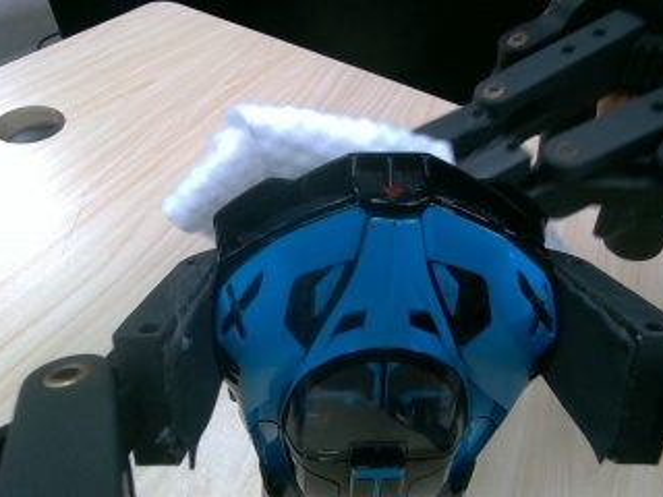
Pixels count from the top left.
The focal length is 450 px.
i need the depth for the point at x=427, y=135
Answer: 11.4 centimetres
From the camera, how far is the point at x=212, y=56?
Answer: 44.7 centimetres
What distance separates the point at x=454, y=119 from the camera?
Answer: 11.8 centimetres
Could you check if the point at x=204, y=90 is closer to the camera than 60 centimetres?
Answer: yes
